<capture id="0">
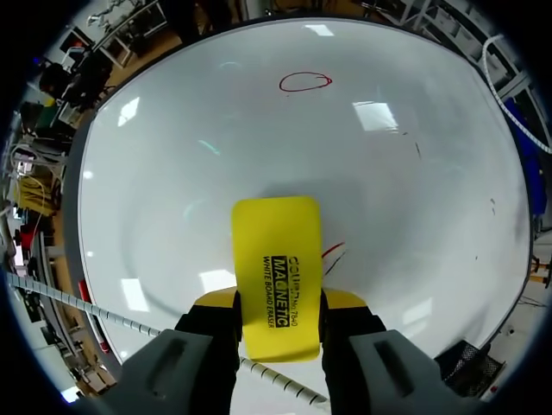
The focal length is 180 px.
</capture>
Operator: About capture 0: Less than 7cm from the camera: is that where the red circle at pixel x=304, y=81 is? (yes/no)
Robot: No.
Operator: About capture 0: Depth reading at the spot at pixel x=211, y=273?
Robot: Roughly 12.7cm.
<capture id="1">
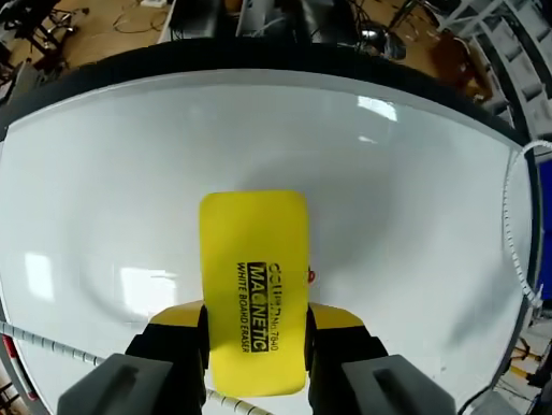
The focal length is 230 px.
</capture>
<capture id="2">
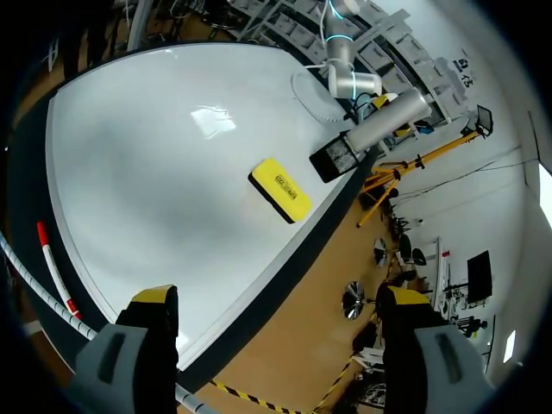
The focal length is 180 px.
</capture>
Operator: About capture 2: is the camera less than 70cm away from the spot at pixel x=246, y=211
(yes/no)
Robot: Yes.
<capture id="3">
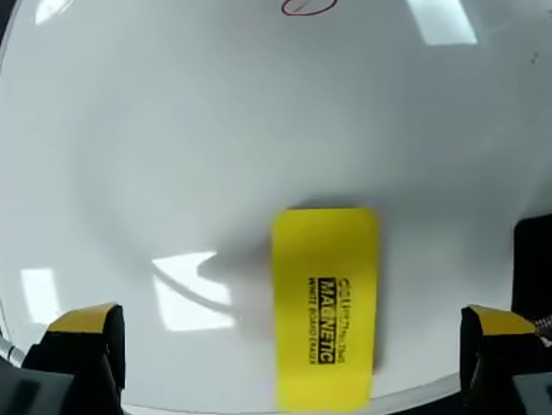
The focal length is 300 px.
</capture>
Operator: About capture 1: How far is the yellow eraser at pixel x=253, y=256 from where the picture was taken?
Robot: Roughly 9.2cm.
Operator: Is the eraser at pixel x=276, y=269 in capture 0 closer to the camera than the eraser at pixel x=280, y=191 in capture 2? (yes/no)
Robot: Yes.
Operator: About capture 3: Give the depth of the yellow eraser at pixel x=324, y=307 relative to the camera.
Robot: Roughly 13.4cm.
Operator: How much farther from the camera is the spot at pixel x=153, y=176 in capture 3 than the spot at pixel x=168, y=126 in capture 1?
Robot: 2.5cm.
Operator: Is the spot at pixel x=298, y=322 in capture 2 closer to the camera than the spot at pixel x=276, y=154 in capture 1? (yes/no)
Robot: No.
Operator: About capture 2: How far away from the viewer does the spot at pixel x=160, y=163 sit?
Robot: Roughly 20.9cm.
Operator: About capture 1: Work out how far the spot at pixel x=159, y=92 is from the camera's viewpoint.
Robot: Roughly 14.8cm.
